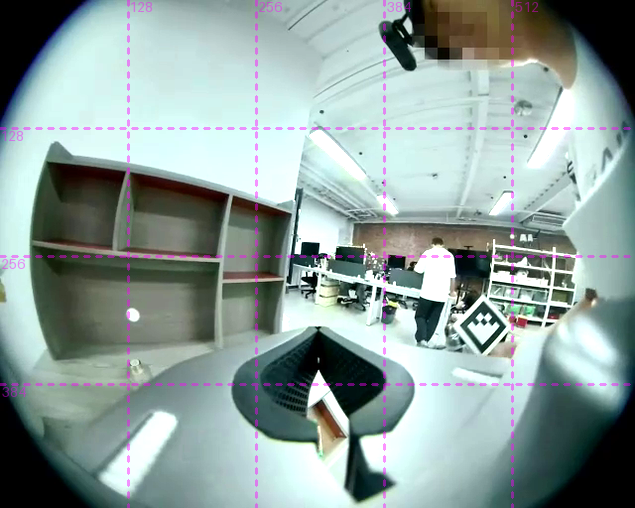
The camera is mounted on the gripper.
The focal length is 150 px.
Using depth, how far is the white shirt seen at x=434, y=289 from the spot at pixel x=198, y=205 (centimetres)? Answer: roughly 215 centimeters
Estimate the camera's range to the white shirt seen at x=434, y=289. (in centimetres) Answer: roughly 145 centimeters
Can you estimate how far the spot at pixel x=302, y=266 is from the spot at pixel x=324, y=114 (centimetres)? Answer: roughly 271 centimeters
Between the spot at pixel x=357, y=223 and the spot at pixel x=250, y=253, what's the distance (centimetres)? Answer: roughly 470 centimeters
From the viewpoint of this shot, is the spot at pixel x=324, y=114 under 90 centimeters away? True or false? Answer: false
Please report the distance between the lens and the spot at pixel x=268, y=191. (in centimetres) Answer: roughly 63 centimeters
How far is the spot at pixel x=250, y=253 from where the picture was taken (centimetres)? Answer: roughly 60 centimeters
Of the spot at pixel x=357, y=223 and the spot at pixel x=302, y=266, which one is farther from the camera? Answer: the spot at pixel x=357, y=223
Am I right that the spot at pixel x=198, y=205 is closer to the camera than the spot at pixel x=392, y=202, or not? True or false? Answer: true
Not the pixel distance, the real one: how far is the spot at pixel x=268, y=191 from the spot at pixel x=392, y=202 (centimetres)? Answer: roughly 311 centimeters
